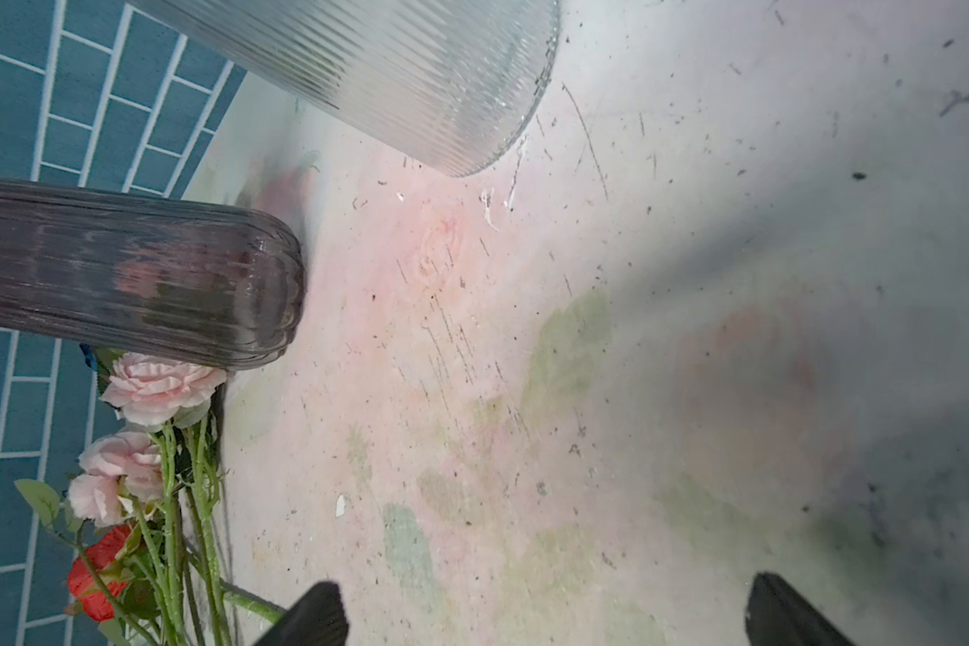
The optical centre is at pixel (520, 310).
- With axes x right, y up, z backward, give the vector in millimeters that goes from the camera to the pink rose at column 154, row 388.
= (-281, -45, -354)
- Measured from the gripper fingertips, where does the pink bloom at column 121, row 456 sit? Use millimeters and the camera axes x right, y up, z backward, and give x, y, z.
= (-334, -49, -290)
